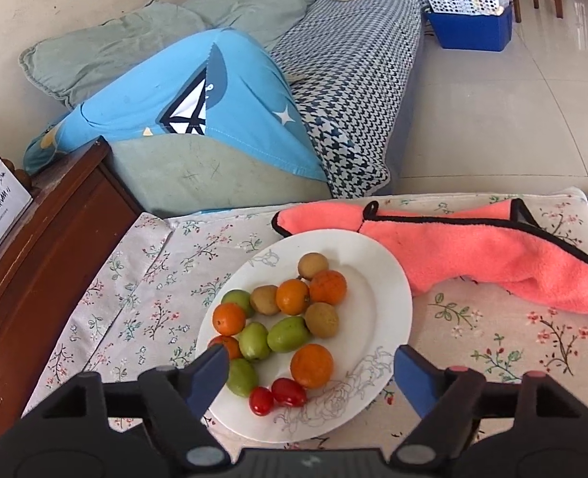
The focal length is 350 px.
[INFO] the pink cloth at <507, 251> depth estimate: 9 inches
[INFO] the blue cover at <200, 102> distance from viewpoint: 15 inches
[INFO] the white plate at <378, 275> depth from viewpoint: 12 inches
[INFO] point <358, 245> range from camera: 13 inches
[INFO] Distance (point <448, 31>, point <131, 50>): 54 inches
[INFO] point <38, 157> z-depth: 23 inches
